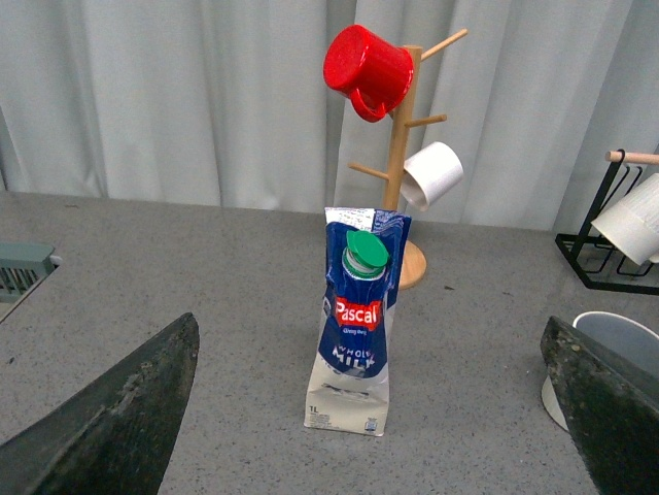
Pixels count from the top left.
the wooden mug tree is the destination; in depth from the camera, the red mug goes farther
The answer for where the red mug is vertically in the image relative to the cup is up.
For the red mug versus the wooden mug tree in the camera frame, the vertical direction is up.
